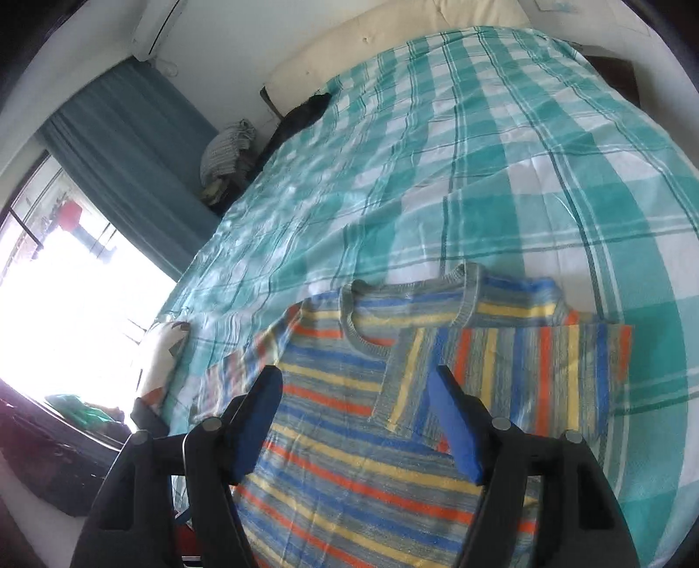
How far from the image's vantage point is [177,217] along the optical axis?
1.65 meters

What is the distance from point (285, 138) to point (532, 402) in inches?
67.80

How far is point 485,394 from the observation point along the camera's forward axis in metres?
0.20

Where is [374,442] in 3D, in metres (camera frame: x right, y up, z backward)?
(0.022, -0.140, -0.239)

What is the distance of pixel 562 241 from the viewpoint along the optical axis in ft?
0.73

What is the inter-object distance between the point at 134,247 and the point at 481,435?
8.120ft

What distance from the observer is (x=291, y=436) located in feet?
0.98

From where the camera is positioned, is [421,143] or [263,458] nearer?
[263,458]

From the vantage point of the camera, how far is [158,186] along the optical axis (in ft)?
4.95

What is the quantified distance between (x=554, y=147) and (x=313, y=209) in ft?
1.77

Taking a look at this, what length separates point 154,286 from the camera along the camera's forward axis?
1.87 metres

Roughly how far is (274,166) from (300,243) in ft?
3.60

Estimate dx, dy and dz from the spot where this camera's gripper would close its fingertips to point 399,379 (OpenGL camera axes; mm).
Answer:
(46, -43, -129)

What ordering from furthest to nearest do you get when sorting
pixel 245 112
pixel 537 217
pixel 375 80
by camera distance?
pixel 245 112 → pixel 375 80 → pixel 537 217

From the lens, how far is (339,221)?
0.51m

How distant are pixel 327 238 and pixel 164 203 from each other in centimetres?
186.2

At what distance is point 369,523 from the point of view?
189 millimetres

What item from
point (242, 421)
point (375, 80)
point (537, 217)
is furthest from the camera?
point (375, 80)

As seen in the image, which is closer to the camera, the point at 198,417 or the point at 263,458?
the point at 263,458

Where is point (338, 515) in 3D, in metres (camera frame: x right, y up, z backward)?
(-0.015, -0.219, -0.209)

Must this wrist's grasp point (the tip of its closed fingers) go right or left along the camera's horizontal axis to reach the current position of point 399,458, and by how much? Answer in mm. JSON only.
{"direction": "right", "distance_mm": 42}

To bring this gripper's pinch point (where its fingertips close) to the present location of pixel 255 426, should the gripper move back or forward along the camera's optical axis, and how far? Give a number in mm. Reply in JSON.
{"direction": "back", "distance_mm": 48}

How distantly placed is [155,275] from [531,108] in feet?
8.42

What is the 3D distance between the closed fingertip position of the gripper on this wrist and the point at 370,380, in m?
0.16

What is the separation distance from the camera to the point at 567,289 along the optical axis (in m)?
0.20

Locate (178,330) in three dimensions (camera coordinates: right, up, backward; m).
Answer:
(-0.507, -0.087, -0.662)

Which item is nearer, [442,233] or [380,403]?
[380,403]
